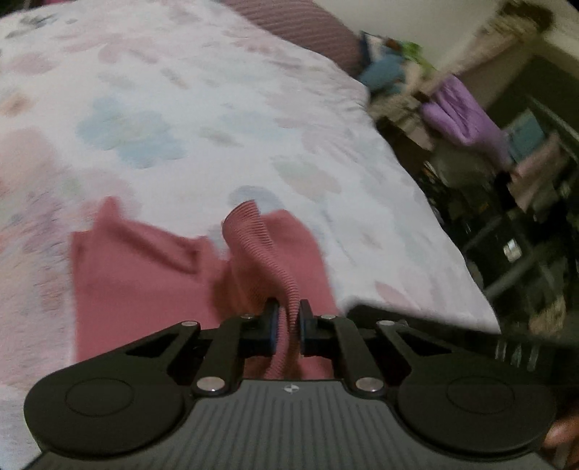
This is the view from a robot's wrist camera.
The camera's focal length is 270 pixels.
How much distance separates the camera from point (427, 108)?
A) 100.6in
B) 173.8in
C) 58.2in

C

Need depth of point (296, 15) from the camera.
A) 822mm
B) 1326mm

B

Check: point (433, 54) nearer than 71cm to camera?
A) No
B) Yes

A

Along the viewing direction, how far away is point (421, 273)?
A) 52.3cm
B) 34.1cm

A

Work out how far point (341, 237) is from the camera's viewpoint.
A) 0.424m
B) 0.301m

A

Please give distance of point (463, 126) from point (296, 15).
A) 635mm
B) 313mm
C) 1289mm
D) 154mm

C

